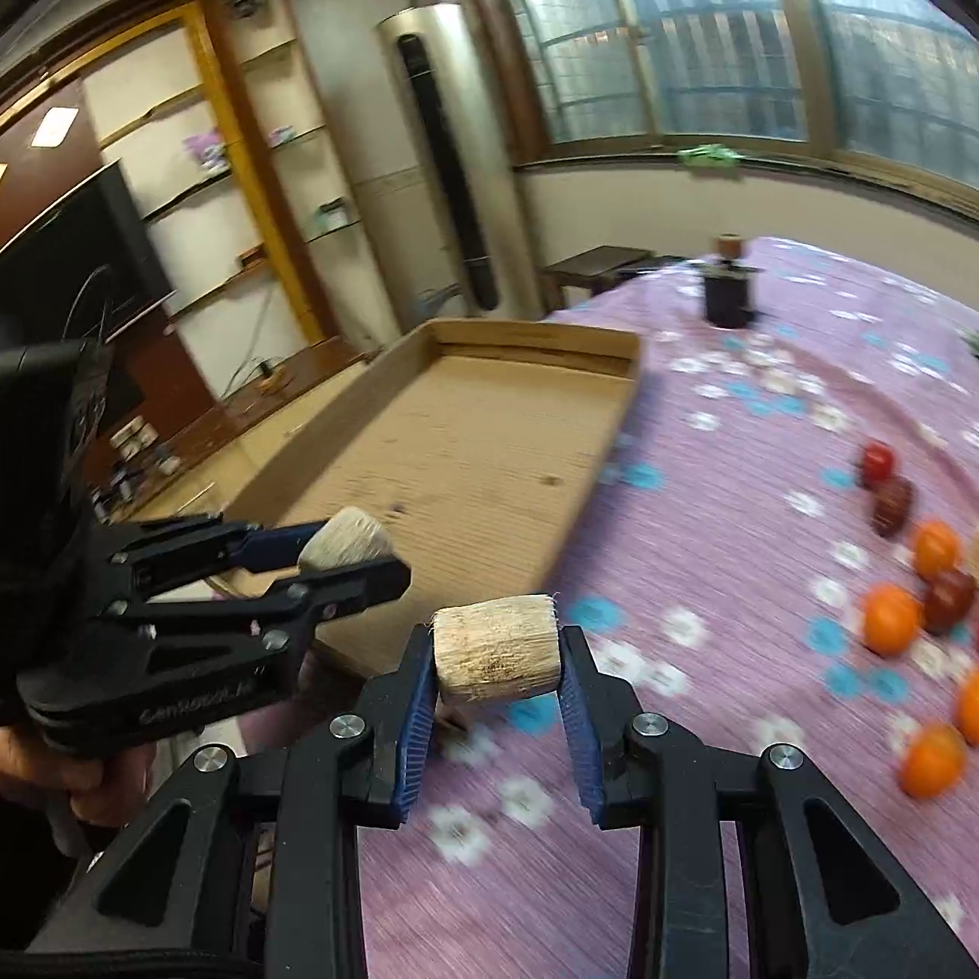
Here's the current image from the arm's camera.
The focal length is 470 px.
(1) Assuming they are the same real size, which would fill less of this camera's frame, the tall silver tower air conditioner or the pale wooden block at <496, 651>?
Solution: the tall silver tower air conditioner
(2) With equal real widths, which would appear narrower in the image: the tall silver tower air conditioner or the pale wooden block at <496, 651>?
Solution: the tall silver tower air conditioner
